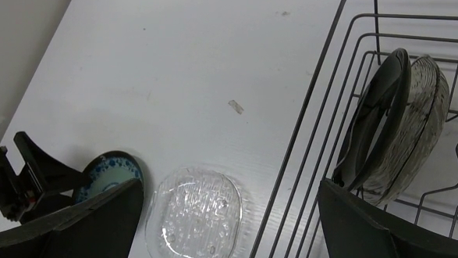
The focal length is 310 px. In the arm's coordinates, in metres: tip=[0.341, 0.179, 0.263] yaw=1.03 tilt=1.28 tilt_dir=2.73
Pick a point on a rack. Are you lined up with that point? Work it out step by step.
Rack: at (422, 16)
Where the gripper would land if lowered vertically: (320, 235)
Gap right in the picture ≈ 0.142 m
Gap up in the picture ≈ 0.222 m
Picture right, in the arm's axes = (cos(yaw), sin(yaw)) = (cos(1.03), sin(1.03)) = (0.515, 0.857)
Picture up, in the arm's axes = (-sin(yaw), cos(yaw)) = (-0.857, 0.515)
Move = gap right · picture right + gap up · picture up = 0.142 · (0.515, 0.857) + 0.222 · (-0.857, 0.515) = (-0.117, 0.236) m
New position = tip + move = (0.341, 0.179) + (-0.117, 0.236) = (0.224, 0.415) m
Length of the move = √((-0.117)² + 0.236²) = 0.263 m
Lined up (within 0.02 m)? 0.263 ≥ 0.02, so no
